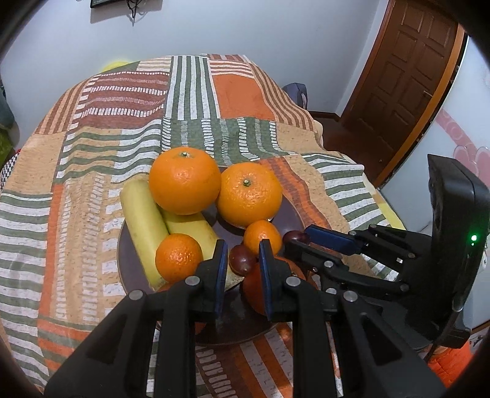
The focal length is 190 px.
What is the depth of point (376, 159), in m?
1.615
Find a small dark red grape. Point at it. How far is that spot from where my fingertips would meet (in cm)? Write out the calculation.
Where the fingertips would meet: at (245, 246), depth: about 13.1 cm
Small dark red grape: at (242, 259), depth: about 13.9 cm
Ahead = object depth - fingertip depth = 13.9 - 13.1 = 0.8 cm
Right of the fingertips: about -0.2 cm
Down from the fingertips: about 1.2 cm
Distance = sqrt(ahead^2 + right^2 + down^2) = sqrt(0.8^2 + (-0.2)^2 + 1.2^2) = 1.5 cm
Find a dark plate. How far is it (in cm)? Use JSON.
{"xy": [239, 324], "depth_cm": 13.5}
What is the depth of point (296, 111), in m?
0.424
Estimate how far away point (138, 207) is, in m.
0.153
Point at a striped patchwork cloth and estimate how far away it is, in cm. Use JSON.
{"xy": [104, 133], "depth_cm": 23.2}
